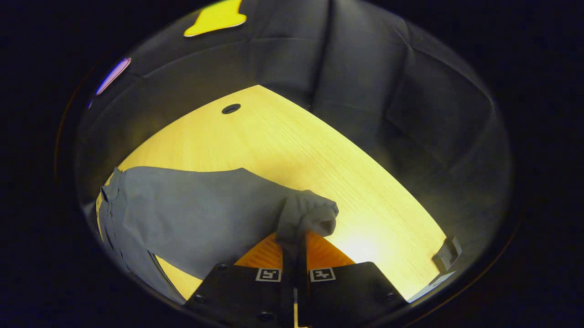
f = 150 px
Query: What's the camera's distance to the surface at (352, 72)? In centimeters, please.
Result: 36.9cm.
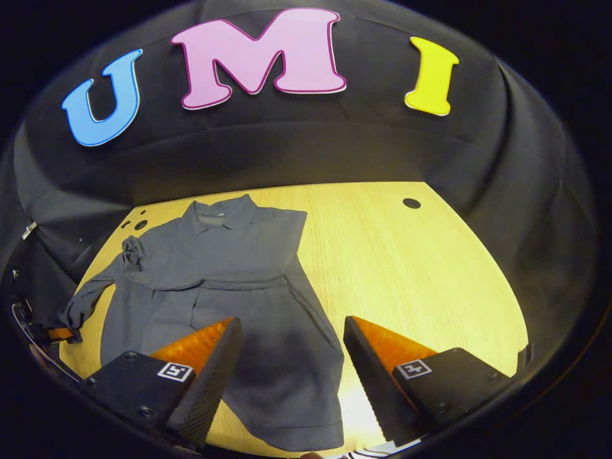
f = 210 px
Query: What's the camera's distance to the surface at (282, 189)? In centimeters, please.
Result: 65.7cm.
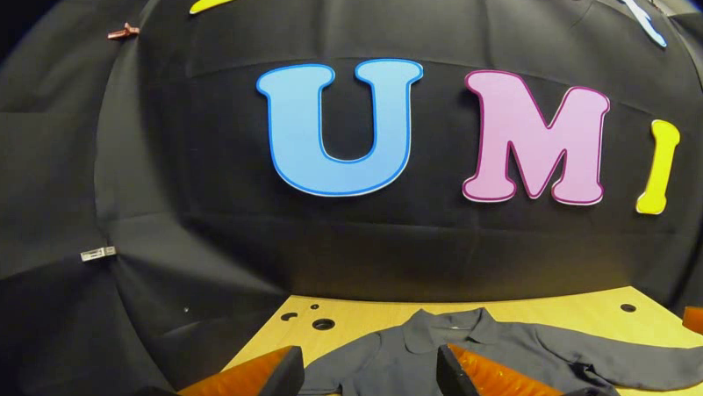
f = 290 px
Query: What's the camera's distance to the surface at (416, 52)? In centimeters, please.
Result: 47.2cm.
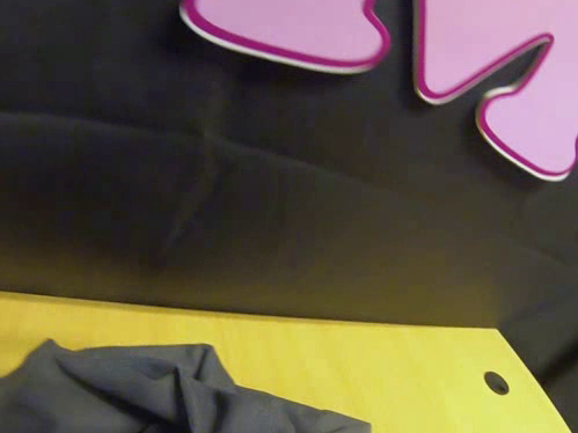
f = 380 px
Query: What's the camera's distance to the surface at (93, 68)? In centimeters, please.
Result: 17.3cm.
